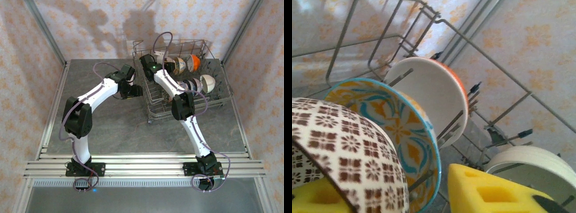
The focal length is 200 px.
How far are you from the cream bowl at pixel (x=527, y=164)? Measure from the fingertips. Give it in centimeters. About 18.8 cm.
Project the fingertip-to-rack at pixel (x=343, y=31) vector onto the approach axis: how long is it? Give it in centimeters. About 21.9 cm.
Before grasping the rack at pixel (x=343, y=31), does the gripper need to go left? Yes.
